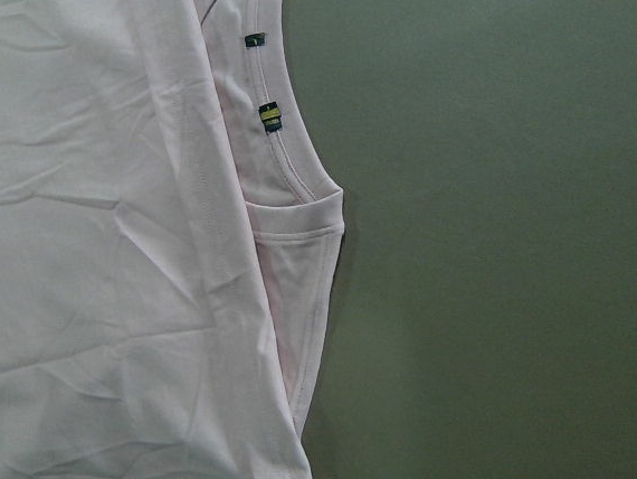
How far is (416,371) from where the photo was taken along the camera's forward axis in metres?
0.284

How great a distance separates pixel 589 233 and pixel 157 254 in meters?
0.251

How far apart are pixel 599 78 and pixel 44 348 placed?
37.7 centimetres

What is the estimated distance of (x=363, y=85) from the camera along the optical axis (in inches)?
11.70

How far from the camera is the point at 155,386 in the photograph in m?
0.328

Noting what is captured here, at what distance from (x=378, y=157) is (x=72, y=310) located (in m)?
0.228

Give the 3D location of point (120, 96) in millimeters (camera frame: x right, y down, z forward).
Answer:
(-132, -95, 343)

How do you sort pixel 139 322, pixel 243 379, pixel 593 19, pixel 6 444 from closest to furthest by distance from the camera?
1. pixel 593 19
2. pixel 243 379
3. pixel 139 322
4. pixel 6 444

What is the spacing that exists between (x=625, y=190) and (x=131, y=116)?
29.5 centimetres

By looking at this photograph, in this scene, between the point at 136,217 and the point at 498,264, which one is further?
the point at 136,217

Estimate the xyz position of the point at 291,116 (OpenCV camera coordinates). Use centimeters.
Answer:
(-1.6, -7.4, 30.9)

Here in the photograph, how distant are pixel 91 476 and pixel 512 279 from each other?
0.958 feet

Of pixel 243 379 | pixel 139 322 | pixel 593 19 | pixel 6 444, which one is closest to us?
pixel 593 19

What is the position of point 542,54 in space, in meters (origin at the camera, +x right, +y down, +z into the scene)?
(0.118, -0.098, 0.269)

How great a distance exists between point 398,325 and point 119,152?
21.2 centimetres

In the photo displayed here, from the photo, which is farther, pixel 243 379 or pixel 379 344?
pixel 243 379

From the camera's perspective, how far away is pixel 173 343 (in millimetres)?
325

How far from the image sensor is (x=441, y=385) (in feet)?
0.917

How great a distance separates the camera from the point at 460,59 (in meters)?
0.282

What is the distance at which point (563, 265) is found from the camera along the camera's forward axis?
26.3 cm

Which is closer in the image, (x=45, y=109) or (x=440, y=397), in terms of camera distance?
(x=440, y=397)

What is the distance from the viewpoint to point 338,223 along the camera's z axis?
29.6 centimetres

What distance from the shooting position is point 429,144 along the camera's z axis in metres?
0.286
